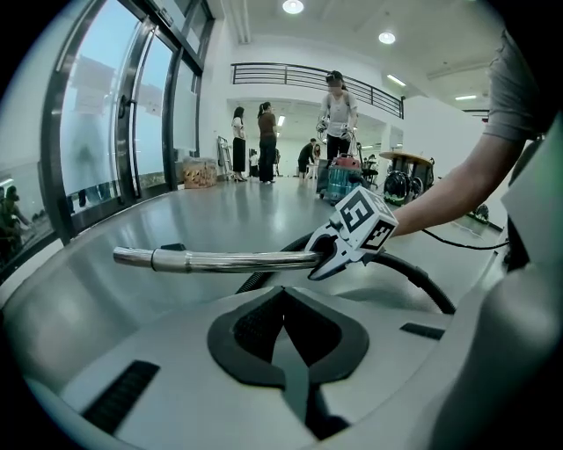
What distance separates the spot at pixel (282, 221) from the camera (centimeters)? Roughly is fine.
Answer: Depth: 78 centimeters.
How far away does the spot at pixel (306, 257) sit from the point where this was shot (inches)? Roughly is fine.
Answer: The depth is 10 inches.
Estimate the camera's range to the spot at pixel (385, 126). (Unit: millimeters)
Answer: Looks like 3370 millimeters.
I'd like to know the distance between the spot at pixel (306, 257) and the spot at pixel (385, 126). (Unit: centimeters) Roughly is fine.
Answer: It comes to 597 centimeters.
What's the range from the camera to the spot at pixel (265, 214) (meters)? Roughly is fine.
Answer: That's 0.88 meters.
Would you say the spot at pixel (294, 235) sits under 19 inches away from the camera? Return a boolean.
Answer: false
